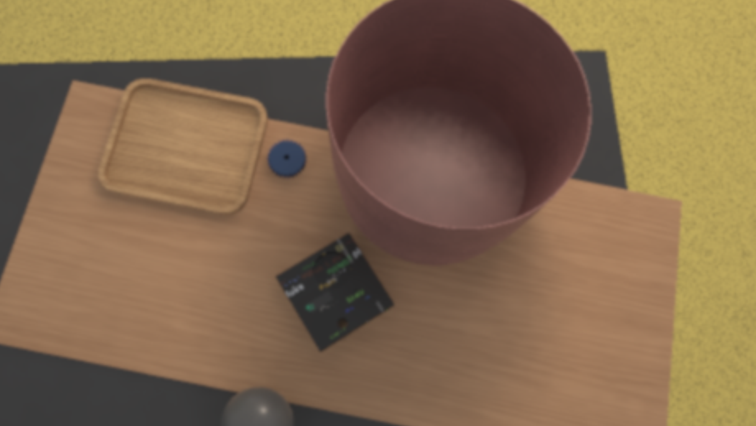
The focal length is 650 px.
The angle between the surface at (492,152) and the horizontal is 0°.
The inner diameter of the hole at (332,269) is 3.9 centimetres.
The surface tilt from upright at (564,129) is 1°.
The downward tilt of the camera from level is 74°.
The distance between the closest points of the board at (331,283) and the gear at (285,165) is 8.6 centimetres.
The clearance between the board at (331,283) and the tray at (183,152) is 8.3 centimetres.
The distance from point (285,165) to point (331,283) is 13.7 centimetres.
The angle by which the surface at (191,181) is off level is 0°.
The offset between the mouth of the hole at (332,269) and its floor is 0.9 centimetres.
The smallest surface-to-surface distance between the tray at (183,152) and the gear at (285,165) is 1.0 centimetres.
